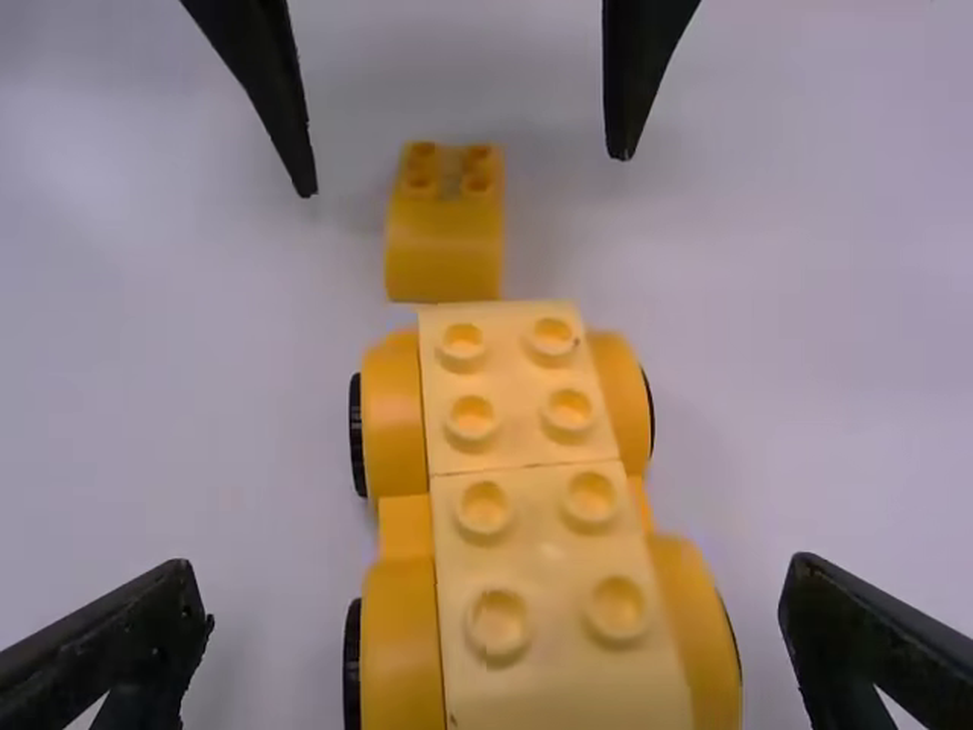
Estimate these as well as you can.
TCP to the pale studded block located at (511, 391) along tool axis:
0.023m
L/R offset to the pale studded block located at (511, 391):
Right: 0.003m
TCP vertical move in camera frame for the pale studded block located at (511, 391):
Up
